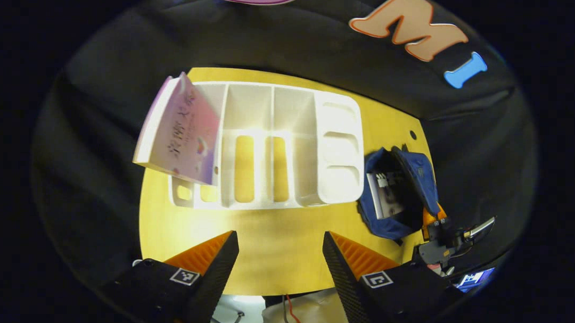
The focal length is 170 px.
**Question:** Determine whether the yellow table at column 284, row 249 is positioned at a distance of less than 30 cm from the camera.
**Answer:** No

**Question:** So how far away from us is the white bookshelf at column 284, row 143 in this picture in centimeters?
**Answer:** 48.0 cm

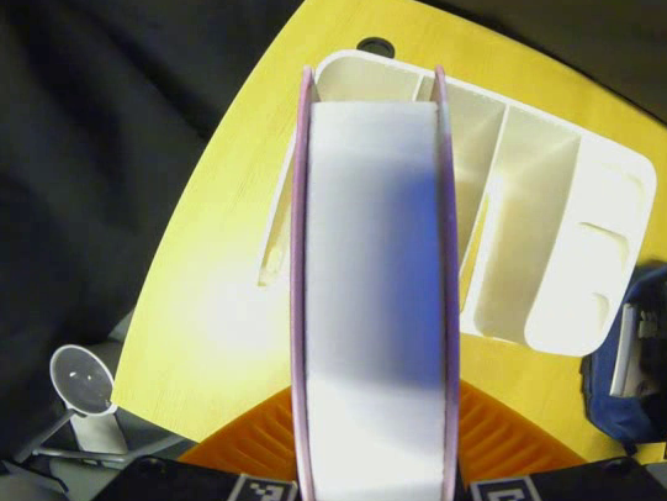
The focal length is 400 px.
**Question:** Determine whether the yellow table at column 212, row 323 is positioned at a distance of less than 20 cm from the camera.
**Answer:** No

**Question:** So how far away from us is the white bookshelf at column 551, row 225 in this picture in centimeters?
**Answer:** 34.3 cm

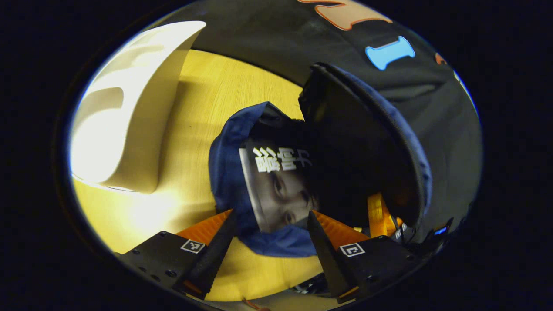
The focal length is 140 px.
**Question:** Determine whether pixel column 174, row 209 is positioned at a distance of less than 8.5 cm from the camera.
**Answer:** No

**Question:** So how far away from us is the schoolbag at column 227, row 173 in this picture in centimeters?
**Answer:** 19.5 cm

